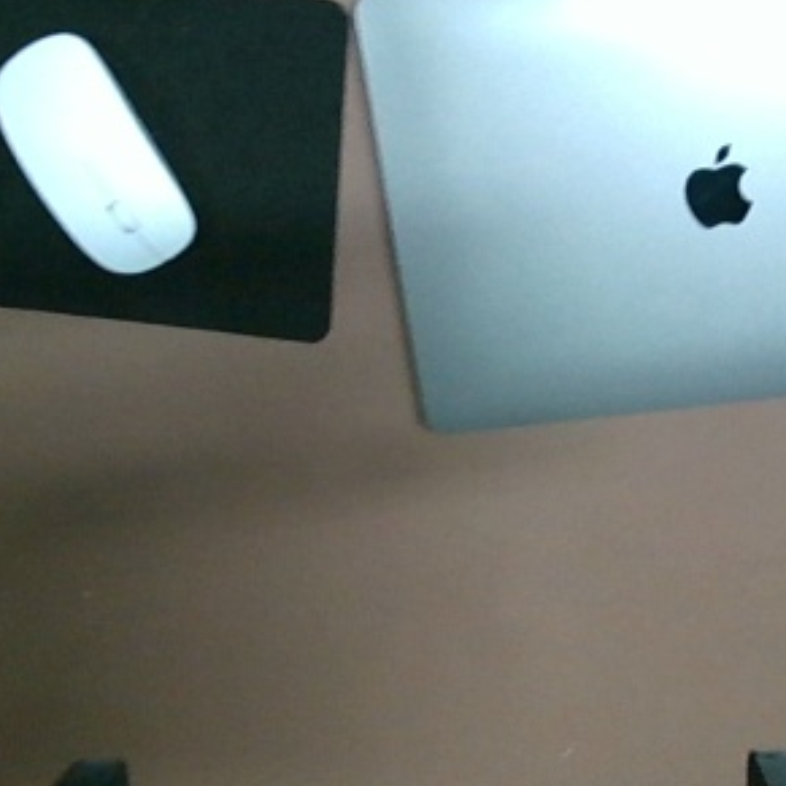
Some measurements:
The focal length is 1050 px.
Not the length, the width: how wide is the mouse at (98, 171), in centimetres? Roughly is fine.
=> 6 cm.
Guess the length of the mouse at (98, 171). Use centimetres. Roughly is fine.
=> 11 cm.
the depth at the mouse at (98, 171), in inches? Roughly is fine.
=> 19 in.
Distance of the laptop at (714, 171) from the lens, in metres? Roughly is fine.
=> 0.48 m.
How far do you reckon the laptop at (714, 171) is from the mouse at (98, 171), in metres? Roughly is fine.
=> 0.28 m.
